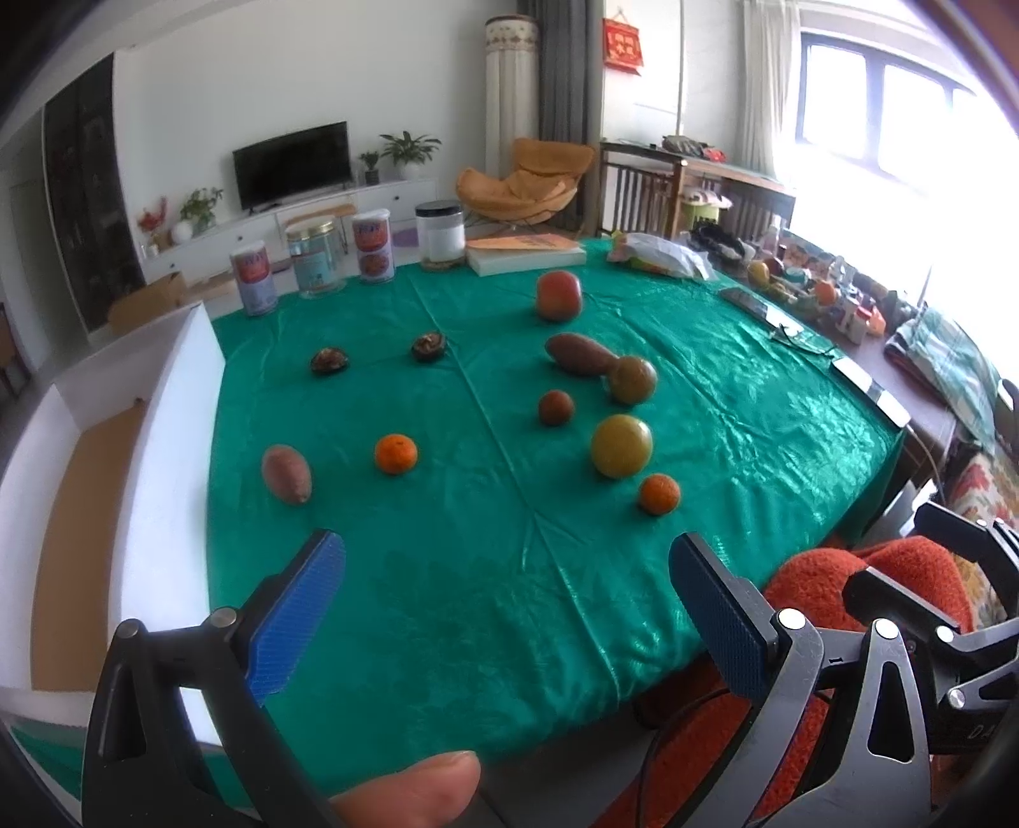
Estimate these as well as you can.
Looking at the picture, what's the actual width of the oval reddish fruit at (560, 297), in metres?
0.056 metres.
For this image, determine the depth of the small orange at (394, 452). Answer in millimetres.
301 millimetres.
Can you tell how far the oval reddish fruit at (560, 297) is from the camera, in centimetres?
46.4 centimetres.
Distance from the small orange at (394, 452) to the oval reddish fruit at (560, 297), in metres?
0.286 metres.
